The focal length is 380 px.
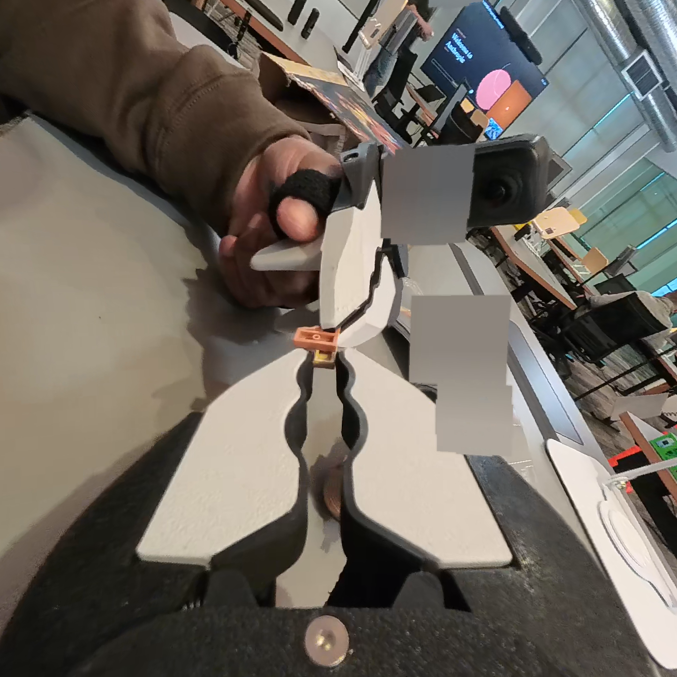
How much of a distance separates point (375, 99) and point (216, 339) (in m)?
4.828

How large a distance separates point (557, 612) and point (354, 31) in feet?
12.305

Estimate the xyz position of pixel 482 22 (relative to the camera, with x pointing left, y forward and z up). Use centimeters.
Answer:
(-174.1, 515.6, 380.1)

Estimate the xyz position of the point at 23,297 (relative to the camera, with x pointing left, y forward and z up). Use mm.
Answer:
(150, 177, 18)

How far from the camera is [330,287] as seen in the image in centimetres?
15.0

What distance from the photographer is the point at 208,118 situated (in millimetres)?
252

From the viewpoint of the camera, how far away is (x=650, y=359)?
3448 mm

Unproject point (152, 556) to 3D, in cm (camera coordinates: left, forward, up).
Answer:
(3.1, 5.9, -3.7)

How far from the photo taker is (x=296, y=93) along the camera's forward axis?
0.547 meters

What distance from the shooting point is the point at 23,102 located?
0.259m

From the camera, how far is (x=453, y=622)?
49mm

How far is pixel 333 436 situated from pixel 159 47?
0.270 m

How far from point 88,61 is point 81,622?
304 millimetres

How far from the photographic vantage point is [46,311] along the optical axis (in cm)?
18.0

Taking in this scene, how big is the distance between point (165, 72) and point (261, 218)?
0.112 metres

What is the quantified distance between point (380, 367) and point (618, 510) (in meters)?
0.511

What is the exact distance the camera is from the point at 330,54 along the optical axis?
2136 mm

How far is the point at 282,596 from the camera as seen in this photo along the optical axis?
15.9cm
